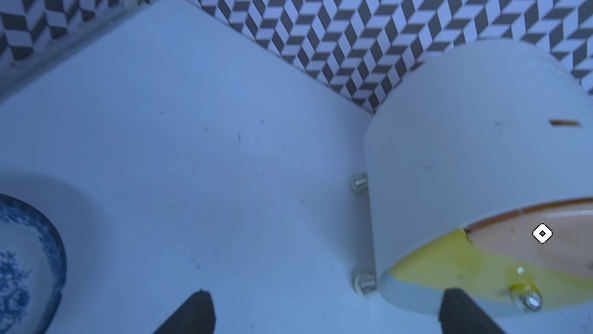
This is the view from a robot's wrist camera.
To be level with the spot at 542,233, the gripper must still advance 75 mm.
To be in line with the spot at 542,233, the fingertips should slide 145 mm right.
